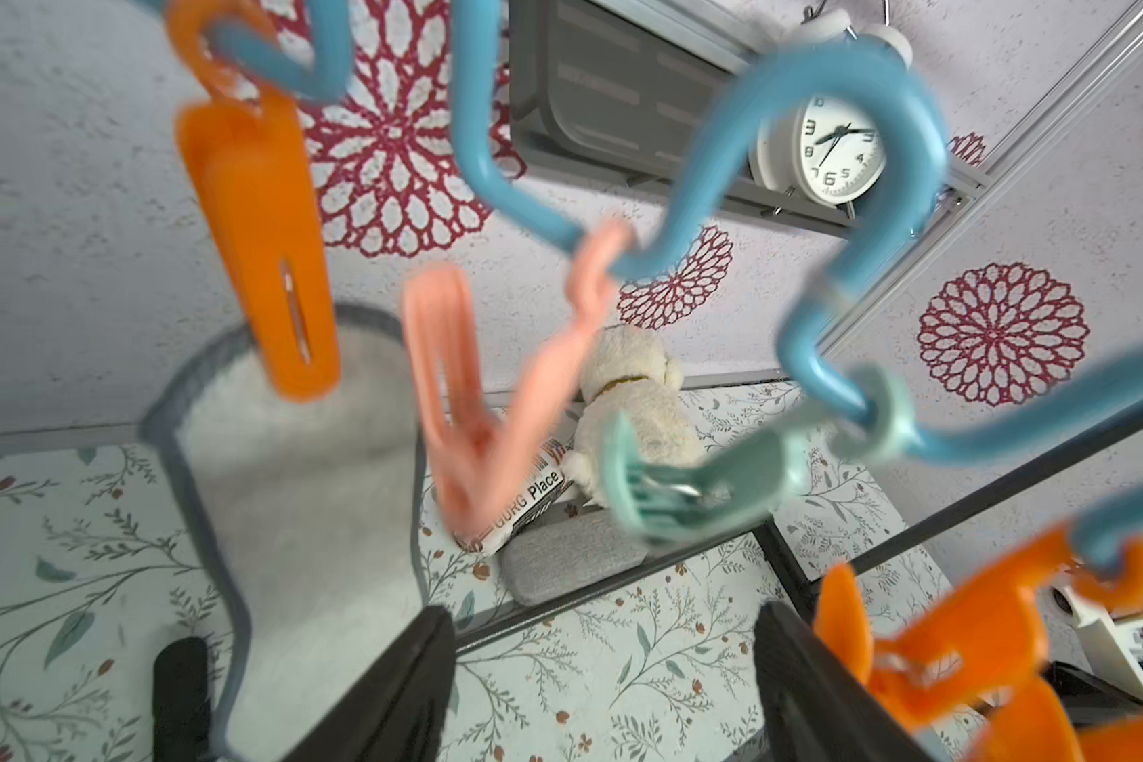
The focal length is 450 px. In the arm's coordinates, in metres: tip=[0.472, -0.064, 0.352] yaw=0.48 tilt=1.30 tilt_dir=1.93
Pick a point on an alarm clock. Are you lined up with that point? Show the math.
Alarm clock: at (817, 154)
Spot straight below the gripper: below the picture
Gap right in the picture ≈ 0.163 m
Gap up in the picture ≈ 0.347 m
Picture right, in the arm's axes = (cos(yaw), sin(yaw)) = (cos(0.48), sin(0.48)) = (0.887, 0.462)
Picture up, in the arm's axes = (-sin(yaw), cos(yaw)) = (-0.462, 0.887)
Move = gap right · picture right + gap up · picture up = 0.163 · (0.887, 0.462) + 0.347 · (-0.462, 0.887) = (-0.016, 0.383) m
Goal = tip + move = (0.472, -0.064) + (-0.016, 0.383) = (0.456, 0.319) m
Distance to move = √((-0.016)² + 0.383²) = 0.383 m
Lined up (within 0.02 m)? 0.383 ≥ 0.02, so no
